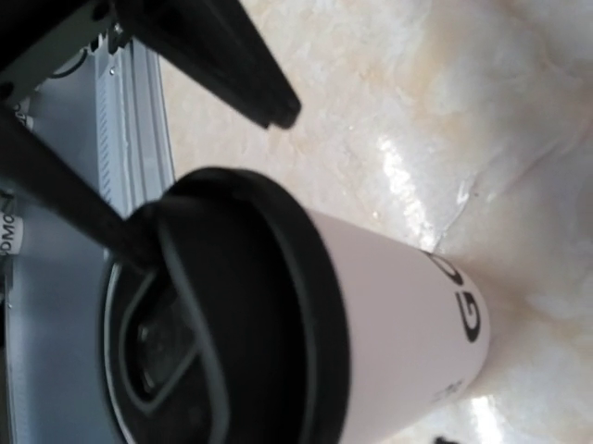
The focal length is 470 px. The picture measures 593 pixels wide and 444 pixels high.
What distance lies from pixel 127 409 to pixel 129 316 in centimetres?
2.4

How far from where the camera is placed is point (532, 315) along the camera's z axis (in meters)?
0.16

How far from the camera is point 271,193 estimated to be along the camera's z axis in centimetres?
10.2

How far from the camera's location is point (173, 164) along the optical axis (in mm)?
360

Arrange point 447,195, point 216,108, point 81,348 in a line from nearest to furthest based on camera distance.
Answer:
point 447,195
point 216,108
point 81,348

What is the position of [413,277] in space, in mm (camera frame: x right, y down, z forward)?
(34, 15, 129)

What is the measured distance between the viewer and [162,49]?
0.14 meters

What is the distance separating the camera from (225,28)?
0.10 m

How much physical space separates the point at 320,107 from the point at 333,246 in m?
0.16

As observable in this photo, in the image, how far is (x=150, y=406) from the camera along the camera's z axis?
0.342 ft

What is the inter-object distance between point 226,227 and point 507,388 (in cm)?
12.9

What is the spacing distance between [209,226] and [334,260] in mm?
27

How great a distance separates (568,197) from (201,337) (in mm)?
138

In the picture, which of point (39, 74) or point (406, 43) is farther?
point (406, 43)

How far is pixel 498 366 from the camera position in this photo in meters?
0.17

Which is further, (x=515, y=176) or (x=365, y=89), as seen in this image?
(x=365, y=89)

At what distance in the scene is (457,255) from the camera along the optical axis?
0.606 feet

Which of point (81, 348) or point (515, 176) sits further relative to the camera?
point (81, 348)

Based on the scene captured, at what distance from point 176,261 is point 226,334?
0.02m

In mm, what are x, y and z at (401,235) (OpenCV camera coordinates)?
(48, 6, 205)

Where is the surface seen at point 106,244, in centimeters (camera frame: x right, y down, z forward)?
(-3.9, 0.5, 9.6)

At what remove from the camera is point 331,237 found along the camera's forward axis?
0.11 meters

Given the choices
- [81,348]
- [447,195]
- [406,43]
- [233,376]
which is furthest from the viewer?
[81,348]
